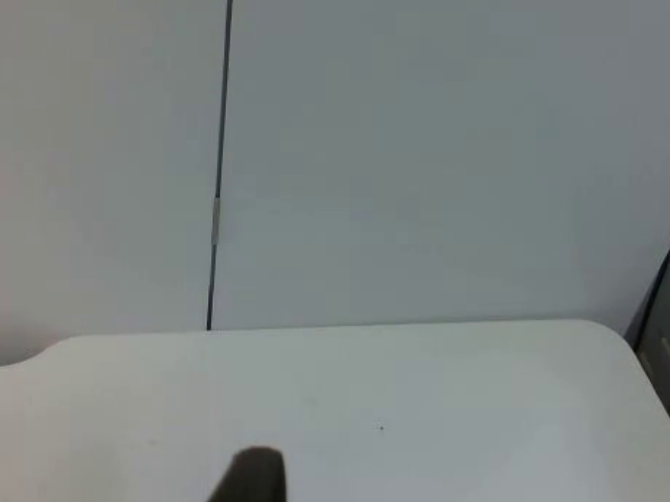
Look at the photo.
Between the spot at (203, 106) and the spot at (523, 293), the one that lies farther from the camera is the spot at (523, 293).
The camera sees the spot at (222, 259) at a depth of 70.9 cm.
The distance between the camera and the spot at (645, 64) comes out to 65.9 cm.
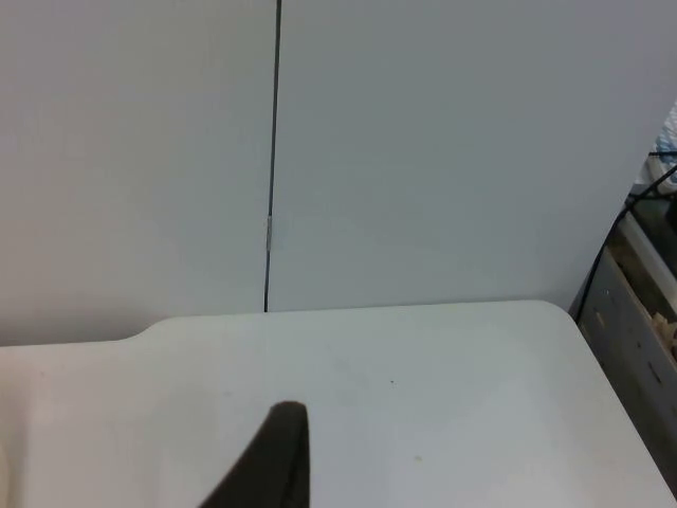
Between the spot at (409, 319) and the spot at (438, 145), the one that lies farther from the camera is the spot at (409, 319).
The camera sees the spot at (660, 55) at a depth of 61.8 cm.
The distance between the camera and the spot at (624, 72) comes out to 62.4 cm.
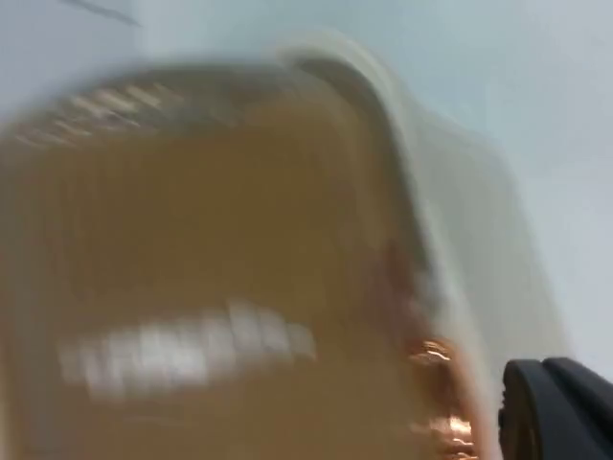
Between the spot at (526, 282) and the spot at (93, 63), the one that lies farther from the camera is the spot at (93, 63).
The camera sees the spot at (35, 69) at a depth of 54.3 cm.
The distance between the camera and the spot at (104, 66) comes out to 60.0 cm.
